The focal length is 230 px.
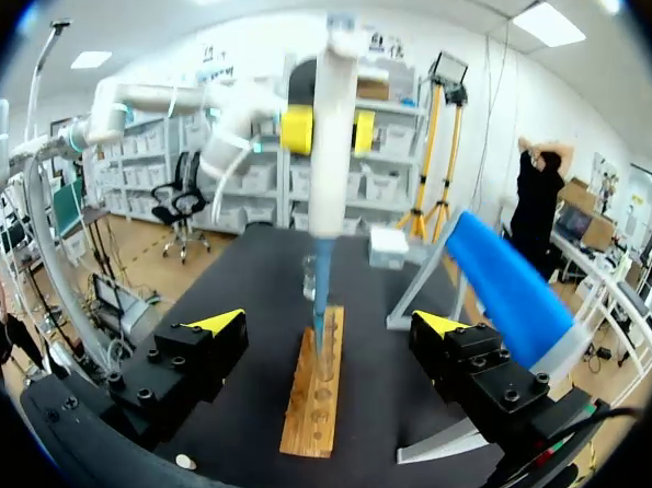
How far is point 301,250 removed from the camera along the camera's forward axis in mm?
718

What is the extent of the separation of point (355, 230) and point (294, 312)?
1823 mm

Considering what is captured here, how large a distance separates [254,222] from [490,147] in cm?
264.5

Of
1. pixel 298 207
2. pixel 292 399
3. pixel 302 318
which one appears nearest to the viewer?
pixel 292 399

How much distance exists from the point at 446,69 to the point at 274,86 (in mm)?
1403

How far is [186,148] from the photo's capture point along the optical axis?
1.907 m

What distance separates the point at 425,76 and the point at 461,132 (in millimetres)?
709

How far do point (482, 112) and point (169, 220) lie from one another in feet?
10.645

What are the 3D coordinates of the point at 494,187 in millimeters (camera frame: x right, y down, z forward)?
(1962, -631, 2107)

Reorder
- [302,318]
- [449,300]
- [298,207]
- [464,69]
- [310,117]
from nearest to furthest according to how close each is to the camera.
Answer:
[310,117]
[302,318]
[449,300]
[464,69]
[298,207]

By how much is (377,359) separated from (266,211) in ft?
6.393

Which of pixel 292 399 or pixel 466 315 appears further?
pixel 466 315

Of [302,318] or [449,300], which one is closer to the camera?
[302,318]

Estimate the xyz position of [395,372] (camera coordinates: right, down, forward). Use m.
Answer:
(0.120, 0.230, 0.351)

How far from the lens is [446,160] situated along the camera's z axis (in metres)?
2.051

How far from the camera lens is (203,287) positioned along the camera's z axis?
0.514 m

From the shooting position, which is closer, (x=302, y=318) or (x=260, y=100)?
(x=260, y=100)

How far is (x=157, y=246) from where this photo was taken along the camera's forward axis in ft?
6.623

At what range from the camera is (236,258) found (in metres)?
0.646

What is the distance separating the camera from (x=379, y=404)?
0.972 ft

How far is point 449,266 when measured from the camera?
2.052m

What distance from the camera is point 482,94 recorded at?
1.661 meters

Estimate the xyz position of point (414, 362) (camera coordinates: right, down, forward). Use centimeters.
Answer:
(16.3, 22.4, 36.8)
